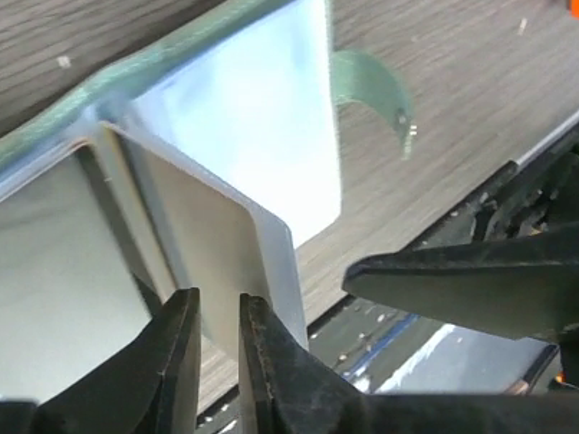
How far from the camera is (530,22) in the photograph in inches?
12.75

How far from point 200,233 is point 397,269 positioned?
0.157ft

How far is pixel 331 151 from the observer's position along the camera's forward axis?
0.226m

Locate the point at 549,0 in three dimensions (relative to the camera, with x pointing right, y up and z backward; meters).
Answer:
(0.131, 0.110, -0.329)

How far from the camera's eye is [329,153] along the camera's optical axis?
0.225 m

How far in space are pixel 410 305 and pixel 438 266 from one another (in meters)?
0.020

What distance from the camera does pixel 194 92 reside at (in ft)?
0.541

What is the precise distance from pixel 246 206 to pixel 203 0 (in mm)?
67

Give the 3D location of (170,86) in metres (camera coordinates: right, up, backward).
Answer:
(-0.031, 0.033, -0.158)

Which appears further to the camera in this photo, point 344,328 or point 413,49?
point 344,328

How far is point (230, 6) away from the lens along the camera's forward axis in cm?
16.8

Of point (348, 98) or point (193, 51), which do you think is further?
point (348, 98)

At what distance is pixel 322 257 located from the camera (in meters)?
0.279

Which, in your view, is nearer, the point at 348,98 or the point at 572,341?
the point at 572,341

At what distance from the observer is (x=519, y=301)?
0.159 metres

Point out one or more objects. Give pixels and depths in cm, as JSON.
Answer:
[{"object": "thin translucent pocket leaf", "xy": [221, 222], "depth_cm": 13.8}]

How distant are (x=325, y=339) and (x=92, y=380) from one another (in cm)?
24.5

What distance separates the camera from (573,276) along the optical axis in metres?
0.147
